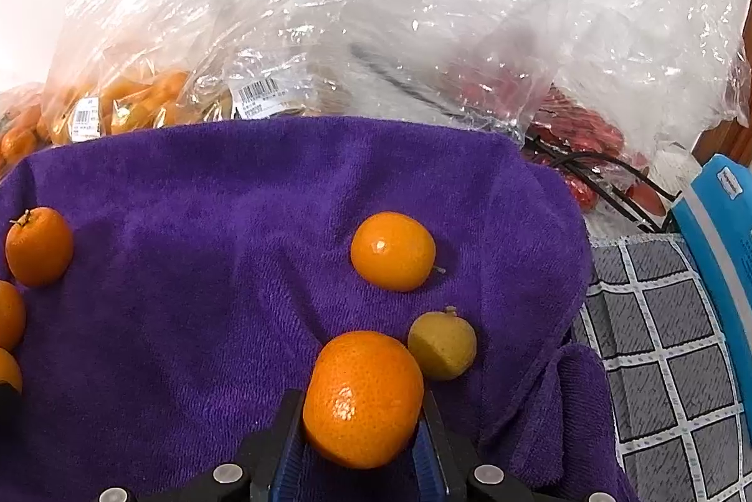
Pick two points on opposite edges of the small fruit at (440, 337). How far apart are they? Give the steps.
Real span ≈ 2.5 cm
Edge pixels: (426, 313), (462, 375)
Span in the image = √((462 − 426)² + (375 − 313)²) = 72 px
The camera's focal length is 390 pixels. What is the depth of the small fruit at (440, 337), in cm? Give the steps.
Distance from the camera = focal length × real span ÷ span in the image = 390 × 2.5 ÷ 72 = 13.5 cm
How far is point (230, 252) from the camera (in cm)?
16.9
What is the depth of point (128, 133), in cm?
18.4
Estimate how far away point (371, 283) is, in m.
0.158
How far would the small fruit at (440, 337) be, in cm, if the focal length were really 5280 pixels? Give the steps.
Distance from the camera = focal length × real span ÷ span in the image = 5280 × 2.5 ÷ 72 = 183.3 cm
